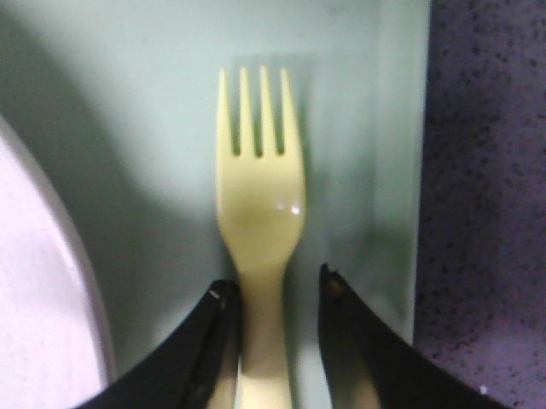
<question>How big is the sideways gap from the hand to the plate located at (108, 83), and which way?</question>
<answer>47 millimeters to the left, roughly.</answer>
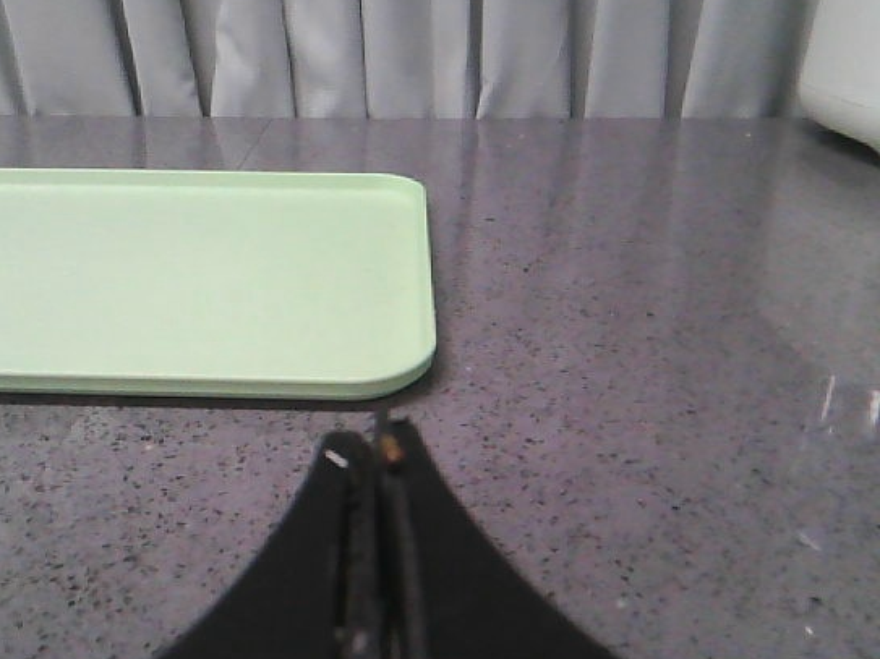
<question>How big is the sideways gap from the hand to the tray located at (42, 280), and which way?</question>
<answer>159 millimeters to the left, roughly.</answer>
